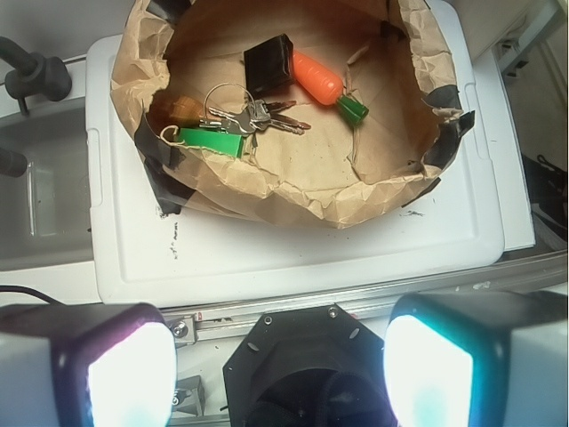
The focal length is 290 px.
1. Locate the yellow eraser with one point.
not found
2. Where in the image do you see a white lid, and how far from the camera (in cm)?
(293, 249), 28.7 centimeters
